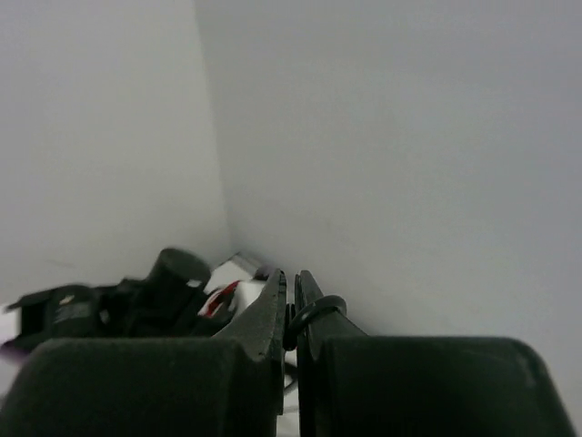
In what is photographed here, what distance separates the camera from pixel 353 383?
0.104 ft

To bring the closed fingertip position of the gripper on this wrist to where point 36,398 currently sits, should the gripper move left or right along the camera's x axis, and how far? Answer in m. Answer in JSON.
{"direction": "left", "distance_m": 0.020}

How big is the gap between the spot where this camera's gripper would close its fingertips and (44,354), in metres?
0.118

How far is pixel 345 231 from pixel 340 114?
23.7 centimetres

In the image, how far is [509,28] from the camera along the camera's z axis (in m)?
0.410

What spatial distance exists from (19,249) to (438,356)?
2.785 feet

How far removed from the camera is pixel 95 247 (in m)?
0.797

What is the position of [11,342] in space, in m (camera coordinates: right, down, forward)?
(-0.232, 0.099, 0.289)

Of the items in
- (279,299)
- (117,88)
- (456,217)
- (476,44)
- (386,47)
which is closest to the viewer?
(279,299)

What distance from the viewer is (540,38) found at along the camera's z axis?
0.396 metres

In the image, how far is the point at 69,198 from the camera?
0.715 meters

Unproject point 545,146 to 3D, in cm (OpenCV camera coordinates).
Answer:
(30.8, -9.2, 43.6)

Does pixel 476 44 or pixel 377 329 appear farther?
pixel 377 329

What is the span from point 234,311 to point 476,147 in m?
0.390

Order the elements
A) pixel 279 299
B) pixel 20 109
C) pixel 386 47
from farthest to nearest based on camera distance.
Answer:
pixel 20 109 > pixel 386 47 > pixel 279 299

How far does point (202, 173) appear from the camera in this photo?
3.095ft

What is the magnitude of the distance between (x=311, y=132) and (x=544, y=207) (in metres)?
0.397

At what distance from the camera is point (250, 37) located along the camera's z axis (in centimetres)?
68.2

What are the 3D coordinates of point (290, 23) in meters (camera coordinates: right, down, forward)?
(-0.009, -0.338, 0.607)

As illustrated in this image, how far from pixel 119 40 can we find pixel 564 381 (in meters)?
0.965

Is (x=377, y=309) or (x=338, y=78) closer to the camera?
(x=338, y=78)

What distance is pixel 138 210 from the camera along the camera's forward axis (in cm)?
84.4

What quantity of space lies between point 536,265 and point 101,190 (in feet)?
2.655

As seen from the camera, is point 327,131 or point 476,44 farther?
point 327,131

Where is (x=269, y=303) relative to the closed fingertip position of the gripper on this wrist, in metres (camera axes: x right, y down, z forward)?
(-0.005, 0.000, -0.047)

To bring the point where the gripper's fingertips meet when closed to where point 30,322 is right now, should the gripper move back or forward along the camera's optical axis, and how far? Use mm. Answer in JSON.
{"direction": "forward", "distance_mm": 159}

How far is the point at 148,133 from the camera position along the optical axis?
789 mm
